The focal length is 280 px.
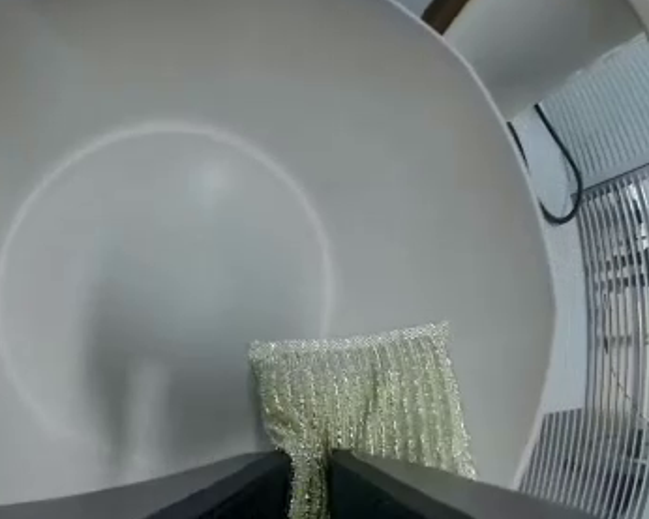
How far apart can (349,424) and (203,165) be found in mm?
153

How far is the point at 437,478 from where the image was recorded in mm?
69

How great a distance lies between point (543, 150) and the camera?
31.7 cm

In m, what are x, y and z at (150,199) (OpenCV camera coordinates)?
(-0.092, -0.035, 0.139)

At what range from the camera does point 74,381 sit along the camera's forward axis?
0.324 ft

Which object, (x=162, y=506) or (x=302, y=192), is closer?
(x=162, y=506)

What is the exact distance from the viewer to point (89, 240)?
4.79 inches

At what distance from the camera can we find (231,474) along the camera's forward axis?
0.069 metres

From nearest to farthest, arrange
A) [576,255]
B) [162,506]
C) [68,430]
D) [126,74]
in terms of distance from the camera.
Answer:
[162,506]
[68,430]
[126,74]
[576,255]

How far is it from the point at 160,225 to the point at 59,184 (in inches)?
2.62

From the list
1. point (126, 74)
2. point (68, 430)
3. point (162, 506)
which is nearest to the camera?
point (162, 506)

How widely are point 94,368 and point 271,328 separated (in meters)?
0.089

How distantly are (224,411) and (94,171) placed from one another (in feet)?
0.484

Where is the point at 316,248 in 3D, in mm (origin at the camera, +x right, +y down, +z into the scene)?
(-5, -6, 158)

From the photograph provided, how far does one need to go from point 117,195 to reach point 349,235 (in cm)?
12.8

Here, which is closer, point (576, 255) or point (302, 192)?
point (302, 192)

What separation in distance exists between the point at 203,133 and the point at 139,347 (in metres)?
0.122

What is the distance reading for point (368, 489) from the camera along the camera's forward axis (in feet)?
0.225

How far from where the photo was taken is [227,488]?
0.203 ft

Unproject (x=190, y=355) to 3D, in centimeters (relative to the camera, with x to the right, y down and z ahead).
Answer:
(-6.4, 4.4, 12.2)

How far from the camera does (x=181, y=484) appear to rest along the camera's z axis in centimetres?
6.0

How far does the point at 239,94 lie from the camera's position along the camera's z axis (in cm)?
15.0

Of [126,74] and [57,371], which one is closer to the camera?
[57,371]
